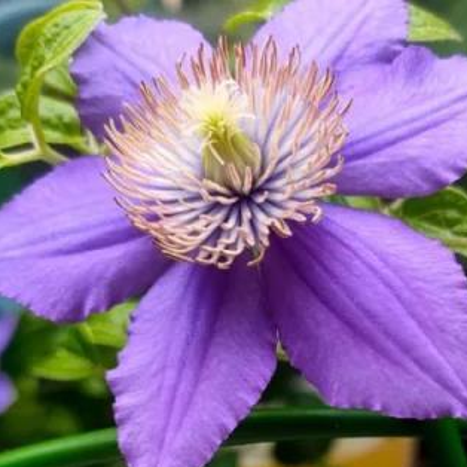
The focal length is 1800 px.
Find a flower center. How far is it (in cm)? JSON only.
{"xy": [228, 153], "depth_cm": 34.0}
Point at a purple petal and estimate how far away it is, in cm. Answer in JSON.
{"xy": [189, 372], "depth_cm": 33.7}
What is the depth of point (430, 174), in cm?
34.3
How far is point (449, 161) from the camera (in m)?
0.34
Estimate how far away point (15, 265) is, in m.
0.35
